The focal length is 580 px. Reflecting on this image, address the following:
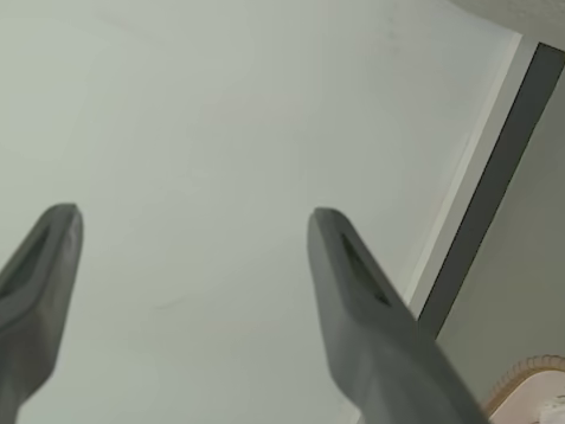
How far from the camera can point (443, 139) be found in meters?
0.679

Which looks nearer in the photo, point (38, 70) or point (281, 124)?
point (38, 70)

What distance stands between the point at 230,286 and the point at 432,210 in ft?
0.854

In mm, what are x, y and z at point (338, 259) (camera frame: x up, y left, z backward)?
(-7, -8, -94)

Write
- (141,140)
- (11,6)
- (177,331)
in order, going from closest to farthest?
(11,6) → (141,140) → (177,331)

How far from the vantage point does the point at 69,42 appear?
0.519 m

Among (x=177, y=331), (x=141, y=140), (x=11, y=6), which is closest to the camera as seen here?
(x=11, y=6)

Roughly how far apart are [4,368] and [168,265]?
0.604m

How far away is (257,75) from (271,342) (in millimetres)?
358

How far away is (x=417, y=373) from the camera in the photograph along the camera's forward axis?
0.077 metres

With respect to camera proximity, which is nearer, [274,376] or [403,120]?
[403,120]

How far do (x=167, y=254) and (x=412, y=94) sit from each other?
1.065 feet

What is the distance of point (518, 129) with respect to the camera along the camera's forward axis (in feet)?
2.266

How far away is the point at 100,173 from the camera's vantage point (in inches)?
23.22

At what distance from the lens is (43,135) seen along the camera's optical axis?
1.819ft

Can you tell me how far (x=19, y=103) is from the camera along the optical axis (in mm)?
533

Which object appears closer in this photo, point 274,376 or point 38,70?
point 38,70

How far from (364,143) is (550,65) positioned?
217 mm

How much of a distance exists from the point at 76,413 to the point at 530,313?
0.568 meters

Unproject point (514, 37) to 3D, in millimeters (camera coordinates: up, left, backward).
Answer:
(187, -244, -640)

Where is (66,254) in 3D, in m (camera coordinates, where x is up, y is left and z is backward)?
(-0.007, 0.036, -0.093)

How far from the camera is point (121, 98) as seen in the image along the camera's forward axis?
0.558m

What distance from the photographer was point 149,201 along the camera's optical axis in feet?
2.039
